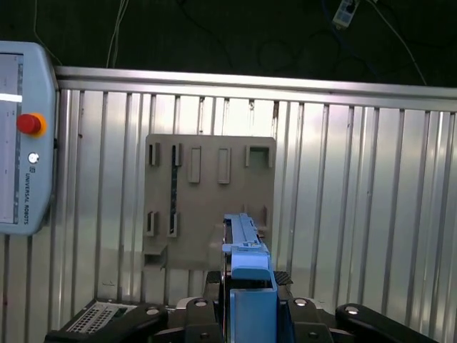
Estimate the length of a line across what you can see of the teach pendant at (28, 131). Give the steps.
True span ≈ 29.3 cm
Edges: (28, 42), (28, 235)
Apparent span = 235 - 42 = 193 px
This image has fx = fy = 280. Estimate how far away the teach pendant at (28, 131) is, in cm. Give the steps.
Depth = focal length × true span / apparent span = 280 × 29.3 / 193 = 42.5 cm
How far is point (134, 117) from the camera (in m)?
0.460
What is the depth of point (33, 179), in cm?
42.8
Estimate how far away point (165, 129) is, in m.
0.459
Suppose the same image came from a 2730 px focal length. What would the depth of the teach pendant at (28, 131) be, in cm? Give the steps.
Depth = focal length × true span / apparent span = 2730 × 29.3 / 193 = 414.5 cm
